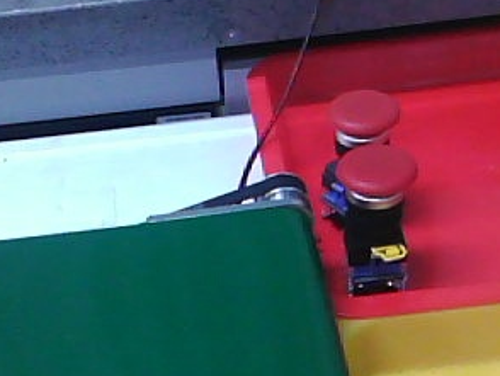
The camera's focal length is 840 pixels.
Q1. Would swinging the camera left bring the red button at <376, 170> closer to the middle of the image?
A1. no

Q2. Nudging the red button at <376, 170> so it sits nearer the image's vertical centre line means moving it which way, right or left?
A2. left

